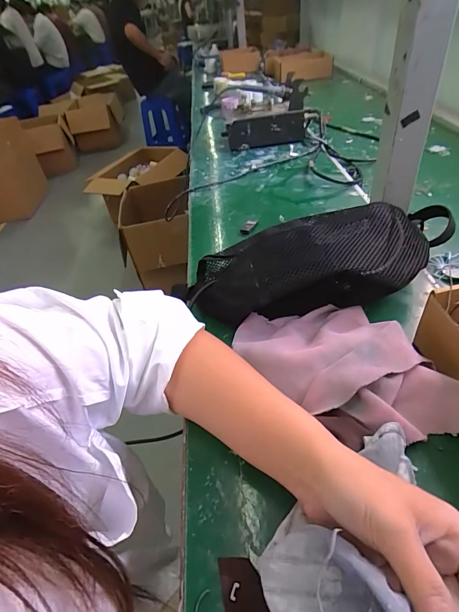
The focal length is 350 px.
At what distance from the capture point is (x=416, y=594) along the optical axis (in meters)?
0.162

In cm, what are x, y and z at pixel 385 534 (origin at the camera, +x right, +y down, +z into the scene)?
(7.8, 11.5, 17.8)

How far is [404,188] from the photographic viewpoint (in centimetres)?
45.5

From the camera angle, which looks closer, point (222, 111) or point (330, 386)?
point (330, 386)

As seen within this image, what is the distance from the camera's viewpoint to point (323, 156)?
0.760 m

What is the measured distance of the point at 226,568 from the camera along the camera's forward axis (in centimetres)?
24.0

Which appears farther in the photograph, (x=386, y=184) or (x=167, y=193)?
(x=167, y=193)

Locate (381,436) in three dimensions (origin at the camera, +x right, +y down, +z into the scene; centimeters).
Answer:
(10.8, 9.3, 25.2)

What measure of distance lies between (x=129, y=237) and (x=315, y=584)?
140.8 centimetres

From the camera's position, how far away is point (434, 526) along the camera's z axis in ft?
0.622

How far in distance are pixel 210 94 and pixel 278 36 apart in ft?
4.488

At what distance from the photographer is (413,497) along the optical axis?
199 mm

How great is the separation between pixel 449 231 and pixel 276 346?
30.2 cm

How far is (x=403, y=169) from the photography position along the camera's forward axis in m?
0.437

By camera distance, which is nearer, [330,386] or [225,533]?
[225,533]

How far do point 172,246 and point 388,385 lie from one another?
122.1 centimetres

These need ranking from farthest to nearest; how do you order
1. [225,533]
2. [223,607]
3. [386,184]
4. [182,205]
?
1. [182,205]
2. [386,184]
3. [225,533]
4. [223,607]

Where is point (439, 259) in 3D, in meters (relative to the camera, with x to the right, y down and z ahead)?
(0.278, -0.062, 0.469)

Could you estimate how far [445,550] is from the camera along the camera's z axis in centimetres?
18.6

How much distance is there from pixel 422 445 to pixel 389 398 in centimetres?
4.7

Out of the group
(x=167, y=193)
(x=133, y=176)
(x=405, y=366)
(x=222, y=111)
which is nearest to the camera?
(x=405, y=366)

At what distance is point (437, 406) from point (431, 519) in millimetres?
116

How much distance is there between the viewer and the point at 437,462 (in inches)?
10.97
